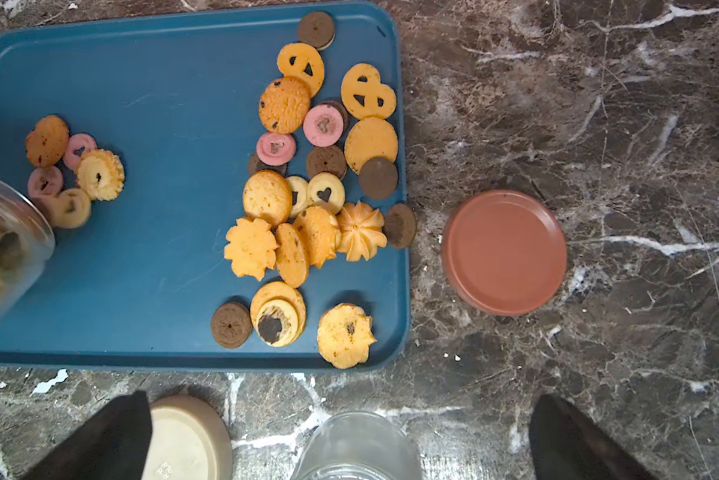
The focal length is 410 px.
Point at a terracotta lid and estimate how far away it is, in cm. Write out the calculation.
Pixel: (503, 251)
Endpoints: (442, 253), (566, 253)
Size in the image = 566 - 442 = 124 px
True size ~ 8.3 cm
Depth = focal length * true size / size in the image = 410 * 8.3 / 124 = 27.4 cm
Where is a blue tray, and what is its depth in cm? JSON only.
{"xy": [159, 84], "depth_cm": 35.5}
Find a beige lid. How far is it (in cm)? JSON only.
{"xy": [187, 461], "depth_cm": 28.5}
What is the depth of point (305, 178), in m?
0.321
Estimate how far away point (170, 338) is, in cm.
31.4
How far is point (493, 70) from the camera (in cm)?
32.8
